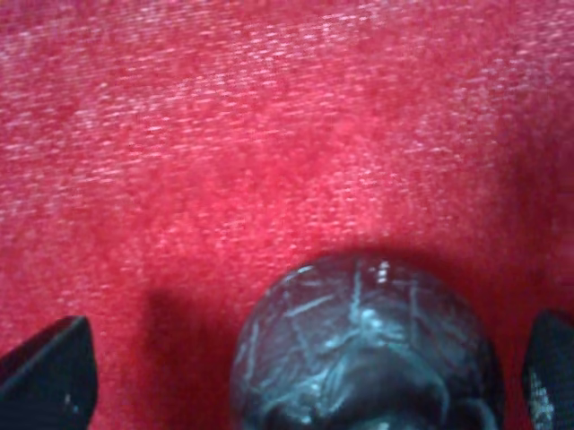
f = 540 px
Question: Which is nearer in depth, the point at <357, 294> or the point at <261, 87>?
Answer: point at <357, 294>

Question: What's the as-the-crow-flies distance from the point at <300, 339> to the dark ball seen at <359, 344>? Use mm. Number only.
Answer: 12

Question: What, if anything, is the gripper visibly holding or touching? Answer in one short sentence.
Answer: It isn't visibly touching anything, though a dark, shiny, rounded object sits between its fingers.

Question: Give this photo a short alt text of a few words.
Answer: Dark shiny rounded object on red fabric

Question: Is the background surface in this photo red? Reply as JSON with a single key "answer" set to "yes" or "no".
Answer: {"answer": "yes"}

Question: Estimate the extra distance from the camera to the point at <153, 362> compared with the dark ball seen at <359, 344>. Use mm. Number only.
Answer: 50

